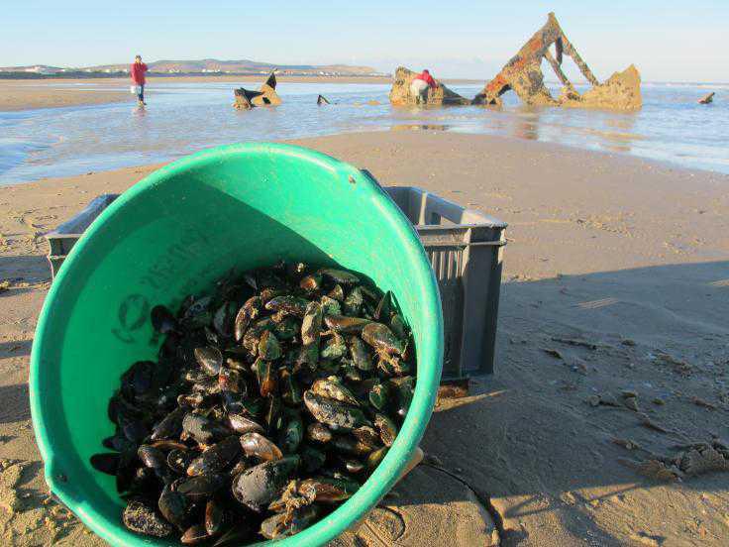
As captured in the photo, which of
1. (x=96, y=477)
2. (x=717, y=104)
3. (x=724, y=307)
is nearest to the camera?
(x=96, y=477)

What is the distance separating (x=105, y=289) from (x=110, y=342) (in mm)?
249

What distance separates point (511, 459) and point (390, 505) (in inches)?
26.7

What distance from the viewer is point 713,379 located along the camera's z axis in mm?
3379

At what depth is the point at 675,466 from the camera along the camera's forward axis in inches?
102

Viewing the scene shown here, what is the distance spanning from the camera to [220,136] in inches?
565

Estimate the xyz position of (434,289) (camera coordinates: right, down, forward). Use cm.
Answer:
(23, 5, 184)

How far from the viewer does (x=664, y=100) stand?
32500 mm

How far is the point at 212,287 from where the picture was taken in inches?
112

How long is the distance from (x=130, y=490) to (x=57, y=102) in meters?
30.8

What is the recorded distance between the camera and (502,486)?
249cm

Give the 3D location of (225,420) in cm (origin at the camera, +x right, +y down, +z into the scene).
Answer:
(-55, 58, 219)

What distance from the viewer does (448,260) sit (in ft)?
9.36

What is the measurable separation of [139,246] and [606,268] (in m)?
4.44

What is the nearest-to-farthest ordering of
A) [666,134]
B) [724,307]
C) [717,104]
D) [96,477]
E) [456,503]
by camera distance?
[96,477] → [456,503] → [724,307] → [666,134] → [717,104]

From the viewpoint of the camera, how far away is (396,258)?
2105 millimetres

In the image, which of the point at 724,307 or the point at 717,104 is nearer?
the point at 724,307

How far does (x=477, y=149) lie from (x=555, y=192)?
3834 millimetres

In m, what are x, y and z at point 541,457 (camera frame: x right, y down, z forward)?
(0.86, 0.90, 2.69)

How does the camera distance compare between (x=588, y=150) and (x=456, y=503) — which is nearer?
(x=456, y=503)

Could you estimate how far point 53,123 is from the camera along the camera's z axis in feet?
60.3

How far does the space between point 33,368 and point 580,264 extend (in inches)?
189

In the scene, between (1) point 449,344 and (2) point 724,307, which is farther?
(2) point 724,307
